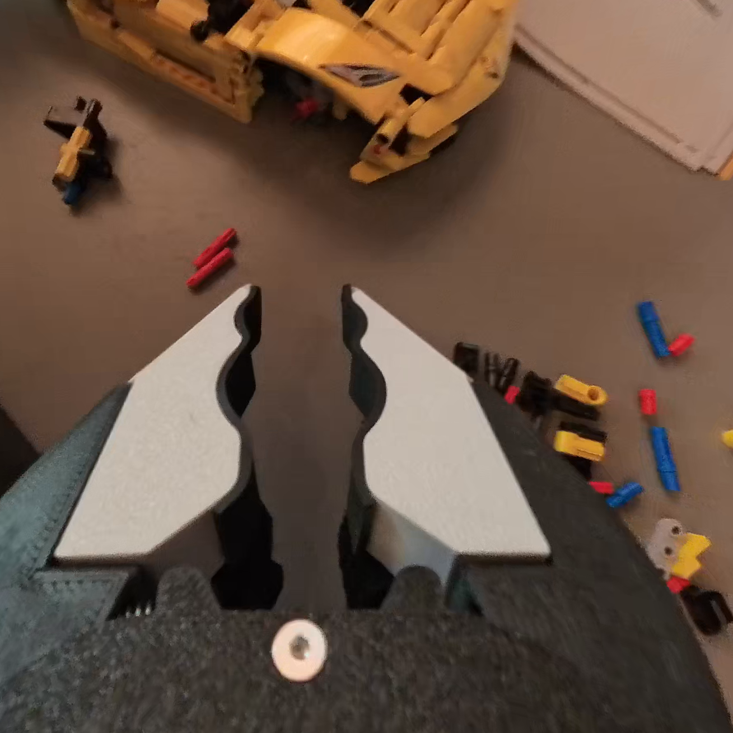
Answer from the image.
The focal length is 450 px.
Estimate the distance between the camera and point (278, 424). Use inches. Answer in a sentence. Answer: The picture puts point (278, 424) at a depth of 7.0 inches.
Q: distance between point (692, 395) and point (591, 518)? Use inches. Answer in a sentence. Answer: From point (692, 395) to point (591, 518) it is 6.4 inches.
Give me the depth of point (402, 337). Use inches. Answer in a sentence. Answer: Relative to the camera, point (402, 337) sits at a depth of 4.4 inches.
